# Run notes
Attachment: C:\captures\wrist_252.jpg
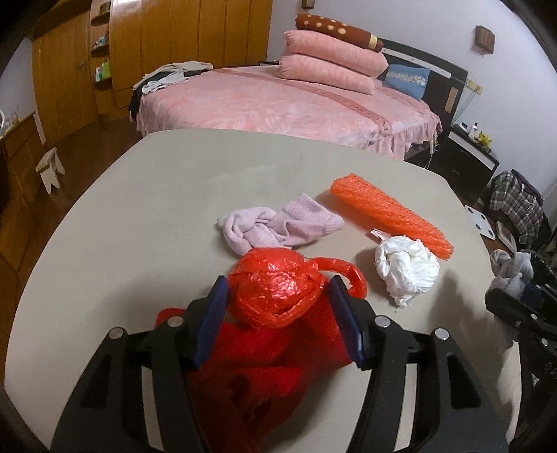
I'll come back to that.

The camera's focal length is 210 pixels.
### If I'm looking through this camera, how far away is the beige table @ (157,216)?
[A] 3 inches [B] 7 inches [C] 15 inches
B

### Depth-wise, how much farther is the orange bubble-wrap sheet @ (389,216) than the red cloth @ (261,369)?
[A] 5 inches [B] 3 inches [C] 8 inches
B

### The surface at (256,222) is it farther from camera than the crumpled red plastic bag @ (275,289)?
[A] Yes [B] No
A

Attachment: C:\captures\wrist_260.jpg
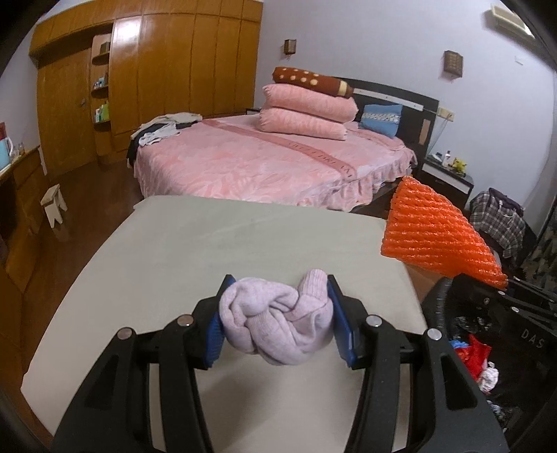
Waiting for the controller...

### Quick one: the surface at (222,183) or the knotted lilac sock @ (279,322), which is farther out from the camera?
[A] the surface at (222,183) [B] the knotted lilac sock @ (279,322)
A

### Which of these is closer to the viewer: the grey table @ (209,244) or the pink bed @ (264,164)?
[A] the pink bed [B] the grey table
B

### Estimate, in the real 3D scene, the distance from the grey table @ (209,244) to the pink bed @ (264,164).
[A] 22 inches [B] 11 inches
A

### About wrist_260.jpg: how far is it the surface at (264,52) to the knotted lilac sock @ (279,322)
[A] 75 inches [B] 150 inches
B

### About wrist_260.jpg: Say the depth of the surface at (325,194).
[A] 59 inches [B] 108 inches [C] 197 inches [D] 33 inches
D

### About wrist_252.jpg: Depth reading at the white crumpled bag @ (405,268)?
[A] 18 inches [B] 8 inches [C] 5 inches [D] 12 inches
C

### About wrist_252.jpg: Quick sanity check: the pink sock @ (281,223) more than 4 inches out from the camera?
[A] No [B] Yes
B

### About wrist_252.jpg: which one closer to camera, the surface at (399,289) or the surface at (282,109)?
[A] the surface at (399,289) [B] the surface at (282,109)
A

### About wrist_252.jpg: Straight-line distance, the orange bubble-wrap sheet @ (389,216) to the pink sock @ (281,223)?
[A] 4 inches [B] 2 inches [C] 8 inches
A

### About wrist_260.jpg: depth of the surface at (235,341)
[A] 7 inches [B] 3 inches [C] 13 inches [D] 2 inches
B

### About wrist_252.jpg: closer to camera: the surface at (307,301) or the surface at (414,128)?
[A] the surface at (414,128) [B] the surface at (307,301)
B

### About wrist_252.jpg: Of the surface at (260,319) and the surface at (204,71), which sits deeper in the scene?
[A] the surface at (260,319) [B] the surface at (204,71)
B

